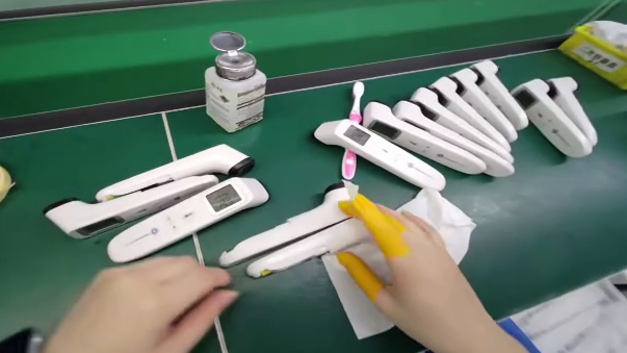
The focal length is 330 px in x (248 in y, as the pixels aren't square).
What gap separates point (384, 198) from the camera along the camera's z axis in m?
0.383

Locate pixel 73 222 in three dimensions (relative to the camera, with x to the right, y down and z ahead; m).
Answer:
(-0.207, 0.054, 0.274)

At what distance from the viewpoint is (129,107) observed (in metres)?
0.379

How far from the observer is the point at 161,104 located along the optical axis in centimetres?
38.2

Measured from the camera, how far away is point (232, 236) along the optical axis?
12.95 inches

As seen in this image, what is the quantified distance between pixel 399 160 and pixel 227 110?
7.78 inches

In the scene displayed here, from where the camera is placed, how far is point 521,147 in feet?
1.532

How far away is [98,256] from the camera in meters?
0.302

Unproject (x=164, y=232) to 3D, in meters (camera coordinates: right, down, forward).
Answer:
(-0.132, 0.065, 0.296)

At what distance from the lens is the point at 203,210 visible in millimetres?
302

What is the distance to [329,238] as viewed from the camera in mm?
313

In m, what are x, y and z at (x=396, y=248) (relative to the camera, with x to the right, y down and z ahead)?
(0.056, 0.063, 0.271)

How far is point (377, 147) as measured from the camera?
376 millimetres

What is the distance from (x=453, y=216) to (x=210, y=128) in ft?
0.931

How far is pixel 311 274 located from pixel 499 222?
0.210 metres

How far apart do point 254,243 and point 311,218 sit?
0.057 metres
